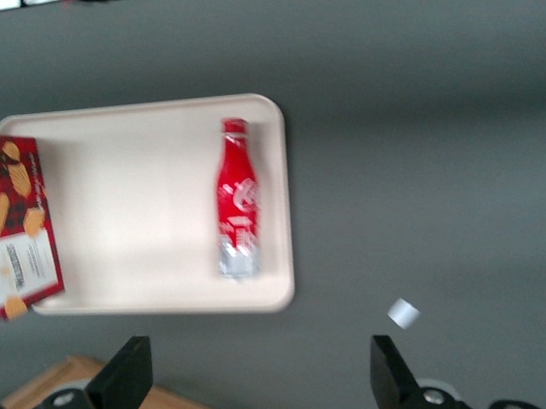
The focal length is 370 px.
what's the real distance point (460, 253) to point (279, 236) -> 8.7 inches.
the depth at point (340, 112)? -> 17.8 inches.
Find the depth of point (539, 330). -> 17.4 inches.
